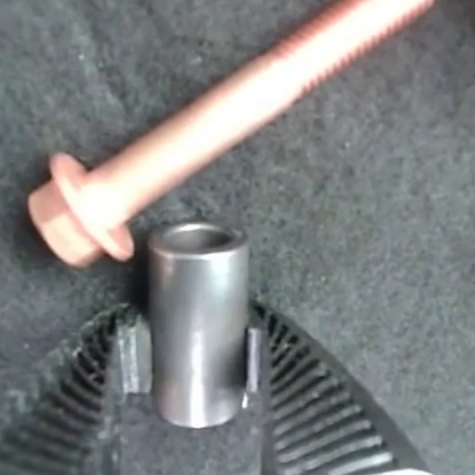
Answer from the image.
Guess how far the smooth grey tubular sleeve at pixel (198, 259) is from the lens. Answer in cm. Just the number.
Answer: 11.3
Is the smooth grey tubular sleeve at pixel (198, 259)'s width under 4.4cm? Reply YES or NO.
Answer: YES
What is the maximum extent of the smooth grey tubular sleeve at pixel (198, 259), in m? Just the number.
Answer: 0.044
